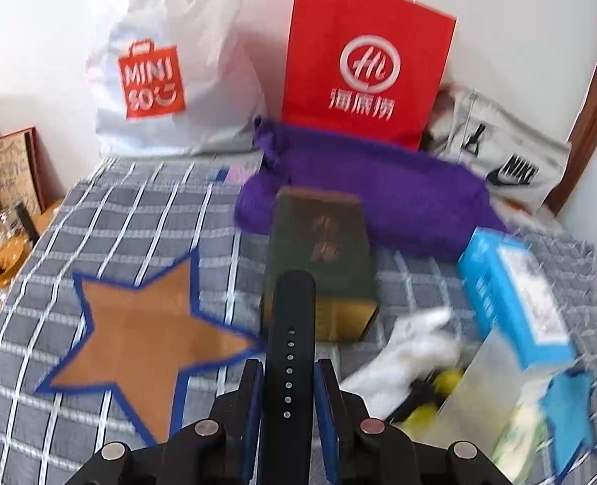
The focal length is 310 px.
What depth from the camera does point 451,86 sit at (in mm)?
423

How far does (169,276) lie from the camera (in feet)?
0.835

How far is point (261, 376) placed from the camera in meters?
0.105

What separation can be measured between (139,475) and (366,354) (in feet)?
0.669

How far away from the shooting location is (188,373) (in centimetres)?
19.4

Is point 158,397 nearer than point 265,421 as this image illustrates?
No

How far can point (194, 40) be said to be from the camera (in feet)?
0.894

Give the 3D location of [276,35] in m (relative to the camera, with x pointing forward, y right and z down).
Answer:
(0.428, -0.031, -0.350)

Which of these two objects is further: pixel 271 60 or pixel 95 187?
pixel 271 60

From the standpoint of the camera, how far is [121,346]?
0.198 metres

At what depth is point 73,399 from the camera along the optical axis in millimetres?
158

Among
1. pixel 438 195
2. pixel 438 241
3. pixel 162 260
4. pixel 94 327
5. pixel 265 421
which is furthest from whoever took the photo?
pixel 438 195

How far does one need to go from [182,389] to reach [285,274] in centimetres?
11.8

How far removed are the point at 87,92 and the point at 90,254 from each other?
1.394ft

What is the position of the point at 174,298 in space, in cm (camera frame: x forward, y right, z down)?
(23.8, -10.3, 4.5)

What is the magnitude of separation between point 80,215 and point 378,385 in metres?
0.351

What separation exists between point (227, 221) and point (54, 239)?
20.1 centimetres

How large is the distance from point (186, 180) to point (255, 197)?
12.3 centimetres

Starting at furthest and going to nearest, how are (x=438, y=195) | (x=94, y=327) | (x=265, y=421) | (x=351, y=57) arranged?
(x=438, y=195)
(x=351, y=57)
(x=94, y=327)
(x=265, y=421)

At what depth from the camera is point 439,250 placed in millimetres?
316

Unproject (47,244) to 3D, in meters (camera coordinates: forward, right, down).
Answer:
(0.255, -0.272, -0.011)

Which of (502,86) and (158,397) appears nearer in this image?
(158,397)

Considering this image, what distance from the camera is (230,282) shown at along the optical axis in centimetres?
25.8
